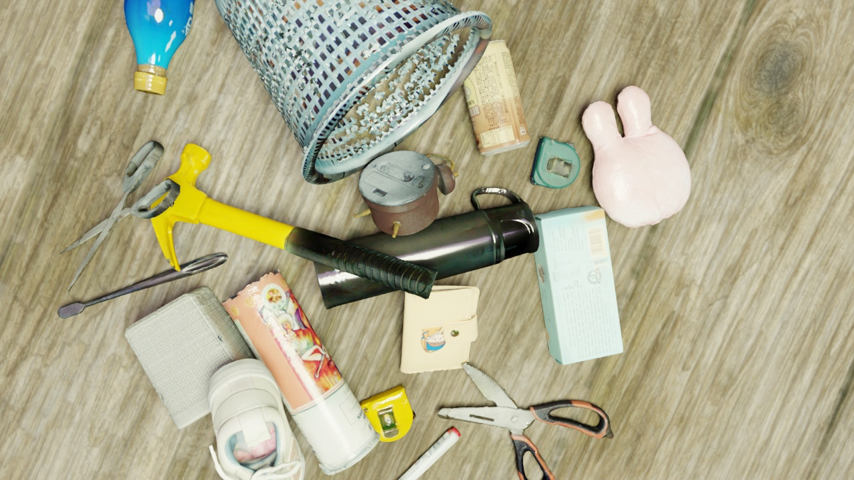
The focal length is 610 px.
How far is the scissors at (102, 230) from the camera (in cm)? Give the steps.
Edge pixels: (158, 143), (68, 290)
True size across the line of sight ≈ 17.6 cm
Apparent size = √((158 − 68)² + (290 − 143)²) = 172 px
Depth = focal length × true size ÷ apparent size = 610 × 17.6 ÷ 172 = 62.4 cm
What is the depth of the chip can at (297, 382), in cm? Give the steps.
Edge pixels: (247, 285), (356, 464)
True size across the line of sight ≈ 22.4 cm
Apparent size = √((356 − 247)² + (464 − 285)²) = 210 px
Depth = focal length × true size ÷ apparent size = 610 × 22.4 ÷ 210 = 65.1 cm
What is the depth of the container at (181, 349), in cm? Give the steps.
Edge pixels: (149, 313), (208, 414)
True size across the line of sight ≈ 12.2 cm
Apparent size = √((208 − 149)² + (414 − 313)²) = 117 px
Depth = focal length × true size ÷ apparent size = 610 × 12.2 ÷ 117 = 63.6 cm
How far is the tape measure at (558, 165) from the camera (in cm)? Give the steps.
Edge pixels: (561, 141), (550, 188)
True size across the line of sight ≈ 5.5 cm
Apparent size = √((561 − 550)² + (188 − 141)²) = 48 px
Depth = focal length × true size ÷ apparent size = 610 × 5.5 ÷ 48 = 69.9 cm
